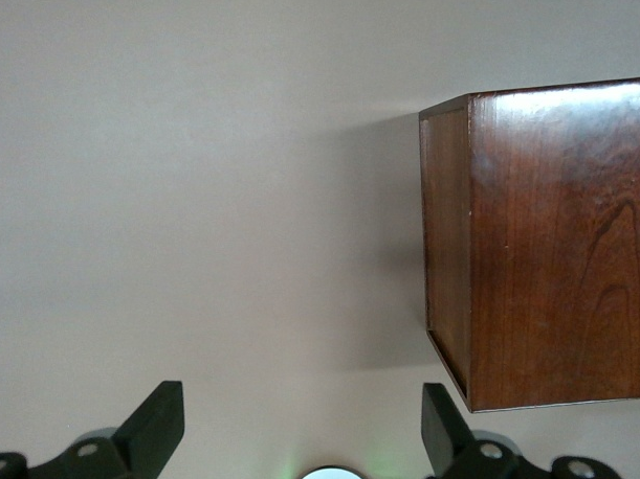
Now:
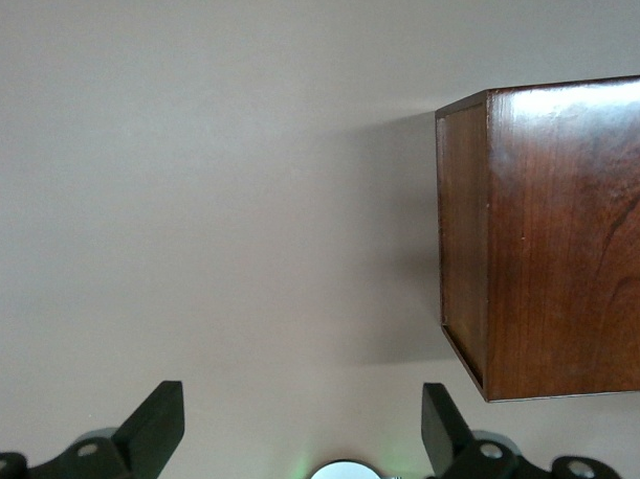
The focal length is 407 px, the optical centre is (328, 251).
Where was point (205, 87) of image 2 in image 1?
[182, 87]
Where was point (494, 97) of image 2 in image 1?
[476, 102]
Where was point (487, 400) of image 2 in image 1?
[471, 410]
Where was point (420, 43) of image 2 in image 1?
[403, 42]
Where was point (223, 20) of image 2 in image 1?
[199, 18]
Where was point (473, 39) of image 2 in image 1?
[458, 38]
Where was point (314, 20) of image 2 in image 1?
[294, 18]
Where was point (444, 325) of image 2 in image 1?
[430, 330]
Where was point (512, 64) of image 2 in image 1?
[497, 64]
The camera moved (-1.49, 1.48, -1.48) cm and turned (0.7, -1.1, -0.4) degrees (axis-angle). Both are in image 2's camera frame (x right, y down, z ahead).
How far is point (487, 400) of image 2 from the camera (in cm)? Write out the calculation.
Match in image 1: (471, 410)
Lens distortion: small
Without the rotation = (471, 410) rotated by (-0.7, 1.1, 0.4) degrees = (479, 418)
Parallax in y = 418 - 400 = 18 px
Pixels from centre = 418 - 251 = 167 px
Depth = (focal length · move down - pixels from centre · move ahead) / parallax = (407 · 1.48 - 167 · (-1.48)) / 18 = (602.36 - (-247.16)) / 18 = 849.52 / 18 = 47.2 cm
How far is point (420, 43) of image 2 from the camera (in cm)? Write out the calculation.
Match in image 1: (403, 42)
Lens distortion: small
Without the rotation = (403, 42) rotated by (-0.7, 1.1, 0.4) degrees = (412, 48)
Parallax in x = 412 - 420 = -8 px, too small to triangulate
Depth ≈ 58.2 cm
